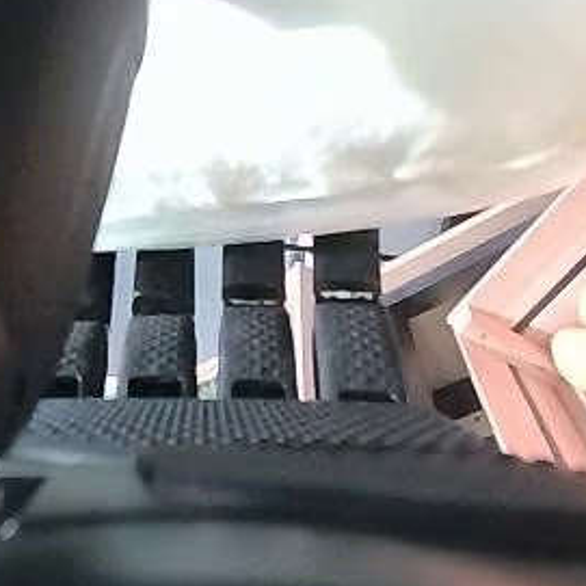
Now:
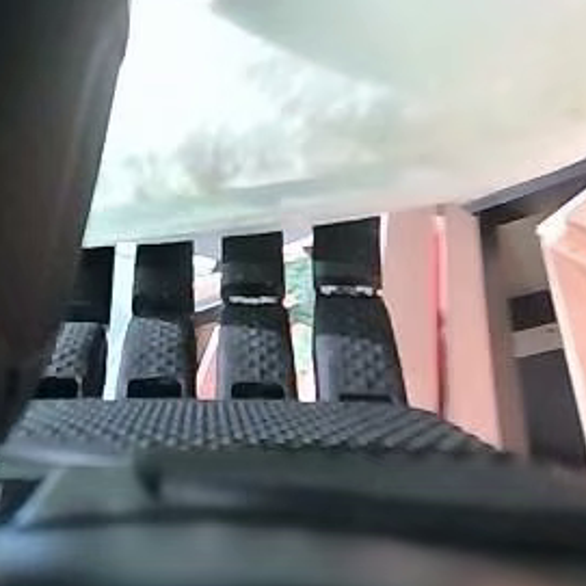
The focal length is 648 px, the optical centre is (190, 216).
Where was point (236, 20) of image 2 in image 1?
hidden
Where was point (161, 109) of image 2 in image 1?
out of view
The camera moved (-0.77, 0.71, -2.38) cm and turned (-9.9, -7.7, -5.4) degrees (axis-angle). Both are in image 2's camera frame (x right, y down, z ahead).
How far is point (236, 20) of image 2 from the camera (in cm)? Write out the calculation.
In image 1: hidden, so can't triangulate
Estimated depth ≈ 10.3 cm
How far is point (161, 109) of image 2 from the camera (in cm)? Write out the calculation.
In image 1: out of view, so can't triangulate
Estimated depth ≈ 11.0 cm
